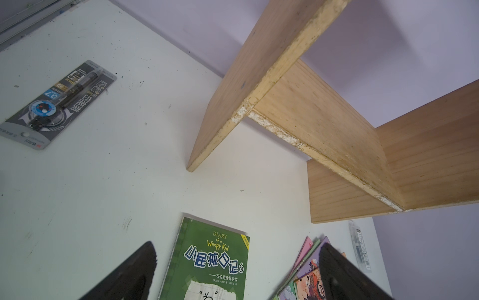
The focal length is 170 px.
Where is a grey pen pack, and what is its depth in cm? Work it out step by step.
Pixel: (39, 122)
Edges: (46, 90), (70, 123)
Size in the image = sqrt((70 - 46)^2 + (123 - 90)^2) = 41 px
Physical size: about 6.4 cm
Depth = focal length * physical size / size in the image = 170 * 6.4 / 41 = 26.5 cm
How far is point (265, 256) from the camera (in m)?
0.376
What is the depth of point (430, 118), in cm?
36.0
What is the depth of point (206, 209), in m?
0.345
